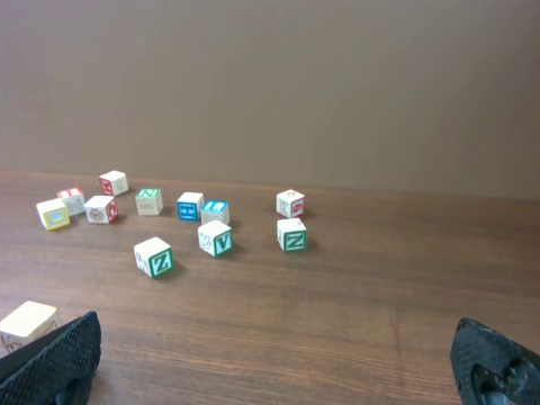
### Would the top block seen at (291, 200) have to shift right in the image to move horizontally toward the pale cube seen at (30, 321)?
no

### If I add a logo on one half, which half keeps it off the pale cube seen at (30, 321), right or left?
right

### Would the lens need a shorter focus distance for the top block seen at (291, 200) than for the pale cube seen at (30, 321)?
no

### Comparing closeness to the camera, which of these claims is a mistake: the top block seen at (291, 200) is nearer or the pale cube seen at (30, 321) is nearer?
the top block is nearer

